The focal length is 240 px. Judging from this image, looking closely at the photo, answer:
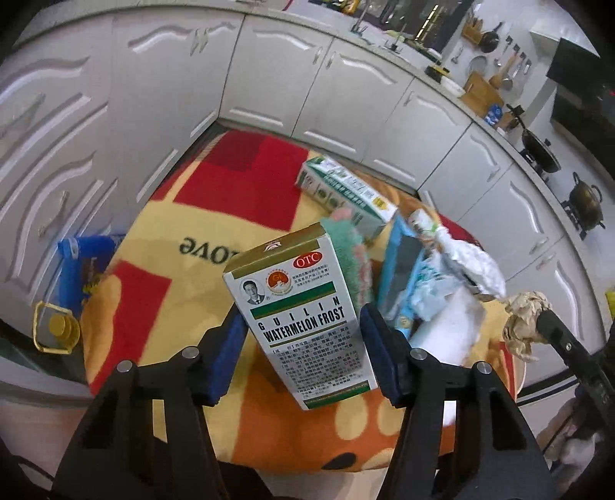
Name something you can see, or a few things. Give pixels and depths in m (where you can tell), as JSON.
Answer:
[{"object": "green cloth", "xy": [348, 254], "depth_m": 0.184}, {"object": "yellow-capped bottle", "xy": [58, 327]}, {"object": "blue packet", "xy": [399, 269], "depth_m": 0.180}]

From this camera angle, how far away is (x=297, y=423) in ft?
0.461

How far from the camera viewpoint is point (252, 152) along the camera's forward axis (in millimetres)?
299

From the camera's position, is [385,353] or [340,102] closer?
[385,353]

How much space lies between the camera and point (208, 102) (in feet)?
2.991

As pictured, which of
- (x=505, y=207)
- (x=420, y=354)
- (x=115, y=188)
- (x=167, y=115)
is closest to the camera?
(x=420, y=354)

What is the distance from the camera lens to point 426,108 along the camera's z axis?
101.6cm

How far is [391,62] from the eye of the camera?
847mm

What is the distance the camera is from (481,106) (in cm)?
104.6

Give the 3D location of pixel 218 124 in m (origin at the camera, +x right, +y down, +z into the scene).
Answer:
(-0.504, -0.753, 1.188)

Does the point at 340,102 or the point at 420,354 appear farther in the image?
the point at 340,102

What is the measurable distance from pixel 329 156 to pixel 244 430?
1449 millimetres

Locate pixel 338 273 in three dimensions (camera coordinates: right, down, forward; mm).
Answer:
(15, 9, 101)

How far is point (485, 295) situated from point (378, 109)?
1236mm

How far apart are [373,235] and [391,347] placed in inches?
7.76

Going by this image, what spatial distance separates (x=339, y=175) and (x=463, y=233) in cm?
32.2

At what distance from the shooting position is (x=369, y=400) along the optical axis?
6.55 inches

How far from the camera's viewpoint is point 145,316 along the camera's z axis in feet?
0.481
